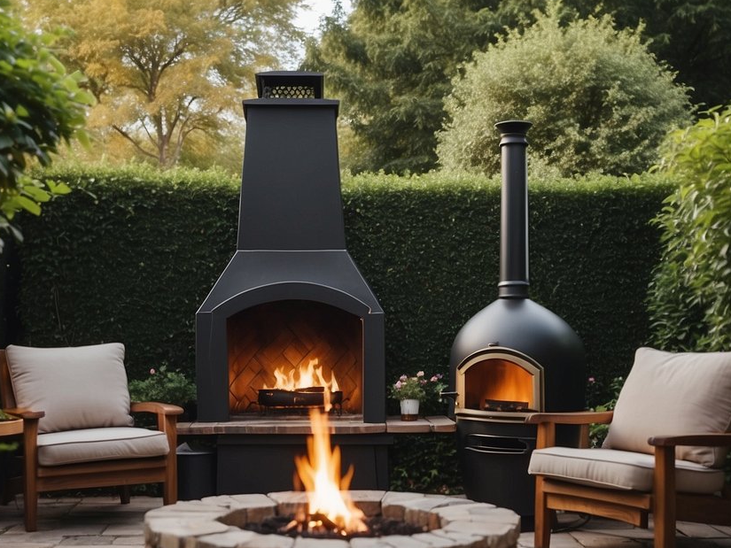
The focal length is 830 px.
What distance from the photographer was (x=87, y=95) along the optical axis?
3.02 m

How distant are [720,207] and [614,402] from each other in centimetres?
168

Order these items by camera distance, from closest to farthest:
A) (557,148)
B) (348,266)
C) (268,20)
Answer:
(348,266) → (557,148) → (268,20)

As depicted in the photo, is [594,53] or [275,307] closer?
[275,307]

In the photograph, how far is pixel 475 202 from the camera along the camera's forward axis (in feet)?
19.4

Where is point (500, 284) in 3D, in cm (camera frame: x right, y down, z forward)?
(82, 7, 510)

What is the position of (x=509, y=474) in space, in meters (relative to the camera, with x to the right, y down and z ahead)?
(0.81, 1.14, 4.69)

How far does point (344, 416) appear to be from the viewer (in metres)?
5.37

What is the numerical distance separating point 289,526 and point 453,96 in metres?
9.80

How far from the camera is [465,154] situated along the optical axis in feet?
35.3

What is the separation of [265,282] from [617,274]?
2.54 metres

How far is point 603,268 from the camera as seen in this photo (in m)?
5.96

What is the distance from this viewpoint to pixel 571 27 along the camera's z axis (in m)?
10.7

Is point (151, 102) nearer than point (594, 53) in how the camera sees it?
No

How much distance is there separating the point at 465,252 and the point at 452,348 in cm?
90

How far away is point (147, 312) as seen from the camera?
5.56m

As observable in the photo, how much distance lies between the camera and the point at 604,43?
10.5m

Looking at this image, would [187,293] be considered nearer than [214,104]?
Yes

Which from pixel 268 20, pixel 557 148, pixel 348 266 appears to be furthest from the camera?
pixel 268 20

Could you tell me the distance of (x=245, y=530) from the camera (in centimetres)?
307

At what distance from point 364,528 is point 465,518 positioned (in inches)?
15.3

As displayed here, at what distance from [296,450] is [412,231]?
5.89 ft

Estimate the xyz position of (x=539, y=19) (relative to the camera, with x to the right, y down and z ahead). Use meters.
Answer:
(2.31, -3.40, 11.30)
